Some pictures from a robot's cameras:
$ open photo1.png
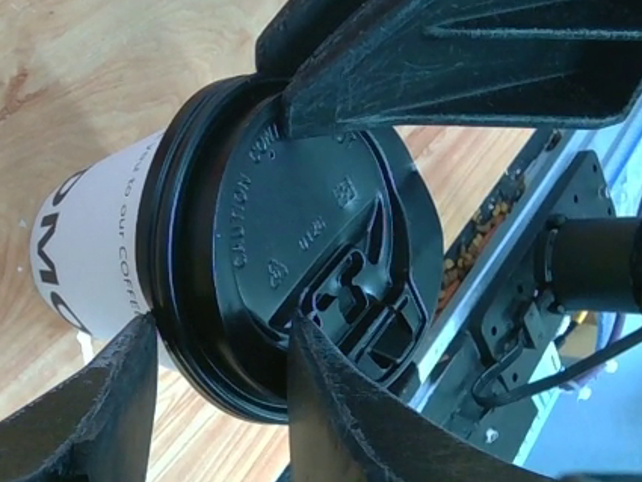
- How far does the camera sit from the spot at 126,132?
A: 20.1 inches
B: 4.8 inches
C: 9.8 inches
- C: 9.8 inches
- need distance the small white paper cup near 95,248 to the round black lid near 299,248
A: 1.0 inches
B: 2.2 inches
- B: 2.2 inches
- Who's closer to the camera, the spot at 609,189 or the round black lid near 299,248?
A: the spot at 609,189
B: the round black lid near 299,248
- B: the round black lid near 299,248
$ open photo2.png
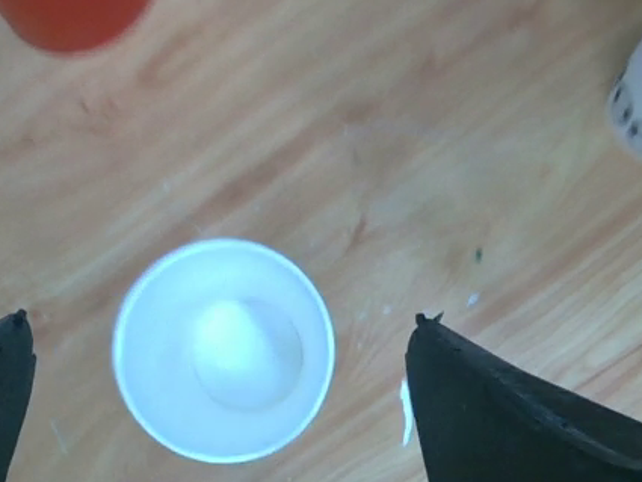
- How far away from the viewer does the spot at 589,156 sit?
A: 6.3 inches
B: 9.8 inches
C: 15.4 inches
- C: 15.4 inches
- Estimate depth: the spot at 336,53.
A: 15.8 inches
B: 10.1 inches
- A: 15.8 inches
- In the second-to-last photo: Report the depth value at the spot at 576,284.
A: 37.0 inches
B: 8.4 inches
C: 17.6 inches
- C: 17.6 inches
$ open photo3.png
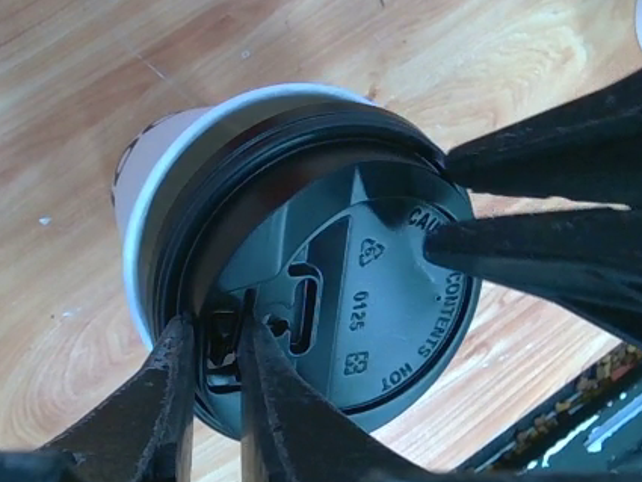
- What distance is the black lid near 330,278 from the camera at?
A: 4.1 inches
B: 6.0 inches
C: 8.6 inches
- B: 6.0 inches
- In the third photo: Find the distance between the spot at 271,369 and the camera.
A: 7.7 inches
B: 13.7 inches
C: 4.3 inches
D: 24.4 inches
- C: 4.3 inches
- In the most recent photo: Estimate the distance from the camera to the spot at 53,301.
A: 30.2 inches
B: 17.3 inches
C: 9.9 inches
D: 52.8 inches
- C: 9.9 inches
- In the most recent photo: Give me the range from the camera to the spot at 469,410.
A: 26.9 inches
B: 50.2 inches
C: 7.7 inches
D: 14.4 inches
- D: 14.4 inches
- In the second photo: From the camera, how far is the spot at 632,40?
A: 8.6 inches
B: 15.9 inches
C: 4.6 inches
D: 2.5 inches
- B: 15.9 inches
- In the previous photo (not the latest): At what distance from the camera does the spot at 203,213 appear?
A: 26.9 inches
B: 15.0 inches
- B: 15.0 inches
